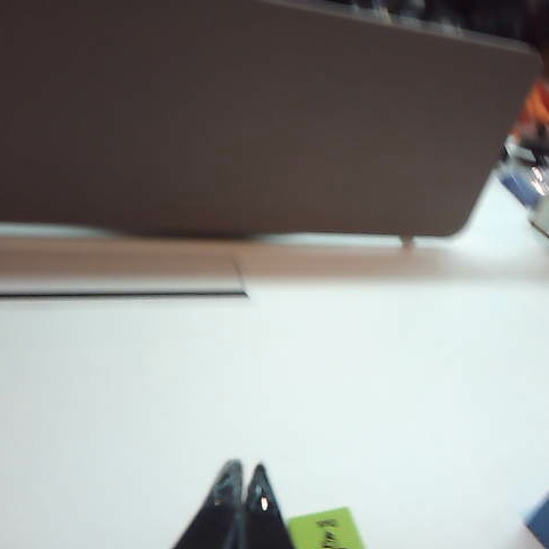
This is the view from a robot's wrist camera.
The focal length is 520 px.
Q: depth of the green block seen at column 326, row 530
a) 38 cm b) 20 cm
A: a) 38 cm
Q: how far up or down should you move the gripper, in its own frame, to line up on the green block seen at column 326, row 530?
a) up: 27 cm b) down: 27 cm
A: b) down: 27 cm
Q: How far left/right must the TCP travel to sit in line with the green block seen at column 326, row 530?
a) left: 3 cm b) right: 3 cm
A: b) right: 3 cm
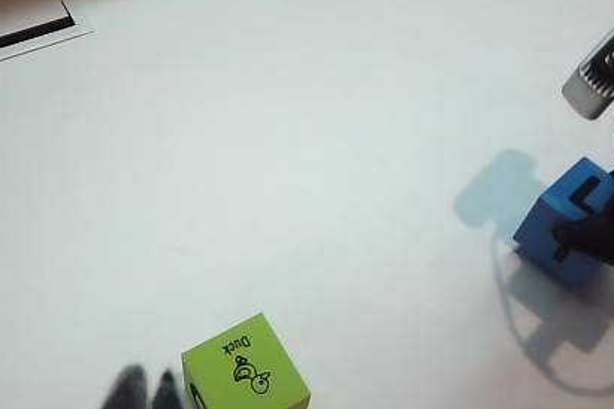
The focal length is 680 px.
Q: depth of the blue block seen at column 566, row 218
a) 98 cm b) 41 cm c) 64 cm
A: b) 41 cm
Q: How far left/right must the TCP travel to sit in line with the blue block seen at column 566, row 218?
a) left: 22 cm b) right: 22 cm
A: b) right: 22 cm
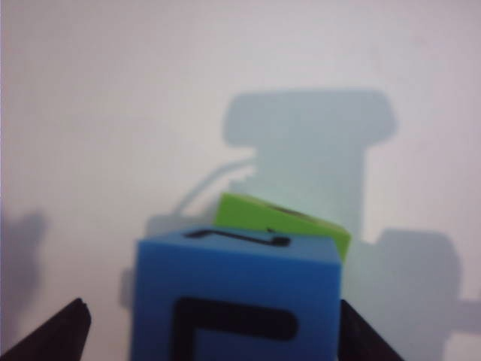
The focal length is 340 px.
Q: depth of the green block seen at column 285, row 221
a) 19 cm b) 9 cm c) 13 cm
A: c) 13 cm
